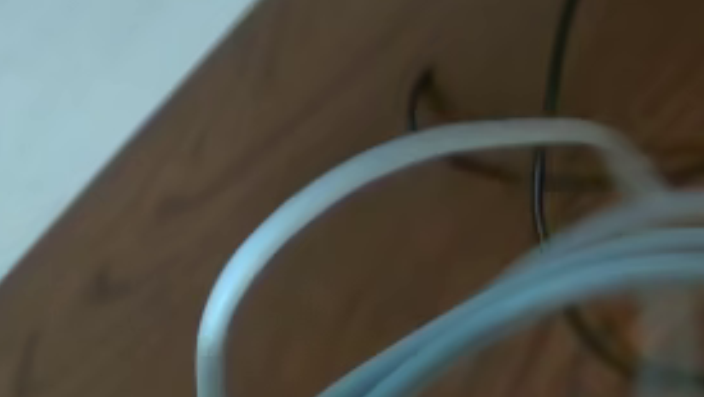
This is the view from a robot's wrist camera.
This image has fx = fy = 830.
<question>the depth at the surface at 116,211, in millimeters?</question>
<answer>It's roughly 585 millimetres from the lens.</answer>
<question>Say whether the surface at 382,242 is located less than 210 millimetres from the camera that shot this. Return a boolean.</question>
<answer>False</answer>
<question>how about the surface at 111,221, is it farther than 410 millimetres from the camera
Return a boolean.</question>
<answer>True</answer>
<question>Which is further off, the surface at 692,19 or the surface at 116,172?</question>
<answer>It's the surface at 116,172.</answer>
